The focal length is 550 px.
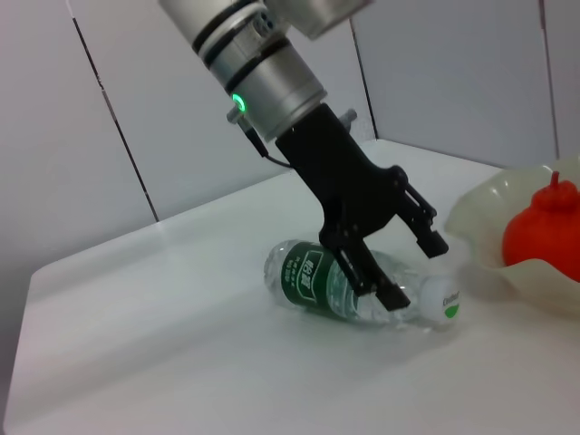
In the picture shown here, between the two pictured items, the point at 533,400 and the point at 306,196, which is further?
the point at 306,196

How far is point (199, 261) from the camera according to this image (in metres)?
0.668

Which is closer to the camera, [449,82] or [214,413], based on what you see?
[214,413]

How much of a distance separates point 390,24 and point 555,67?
0.298 meters

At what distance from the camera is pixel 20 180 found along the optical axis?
787 mm

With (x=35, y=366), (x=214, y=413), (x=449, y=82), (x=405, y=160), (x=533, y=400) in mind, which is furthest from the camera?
(x=405, y=160)

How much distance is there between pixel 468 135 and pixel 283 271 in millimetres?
369

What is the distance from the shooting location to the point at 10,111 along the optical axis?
759mm

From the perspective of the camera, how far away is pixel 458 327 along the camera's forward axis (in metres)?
0.419

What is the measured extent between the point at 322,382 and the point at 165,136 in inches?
21.51

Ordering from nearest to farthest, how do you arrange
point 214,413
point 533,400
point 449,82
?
point 533,400, point 214,413, point 449,82

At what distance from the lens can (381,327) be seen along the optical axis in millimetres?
444

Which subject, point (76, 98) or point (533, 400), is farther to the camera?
point (76, 98)

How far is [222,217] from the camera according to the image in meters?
0.795

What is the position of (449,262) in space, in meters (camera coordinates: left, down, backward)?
(-0.142, 0.041, -0.510)

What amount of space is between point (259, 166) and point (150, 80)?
0.214m

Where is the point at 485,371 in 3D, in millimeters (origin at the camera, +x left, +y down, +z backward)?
(-126, 102, -370)

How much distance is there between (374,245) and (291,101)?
0.871 feet

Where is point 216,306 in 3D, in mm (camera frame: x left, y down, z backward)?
(81, 89, -553)

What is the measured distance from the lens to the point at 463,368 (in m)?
0.377

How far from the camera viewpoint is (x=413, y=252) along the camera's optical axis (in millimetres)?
544

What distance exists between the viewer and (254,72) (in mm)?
356

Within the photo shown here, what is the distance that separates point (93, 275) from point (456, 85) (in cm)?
52.9
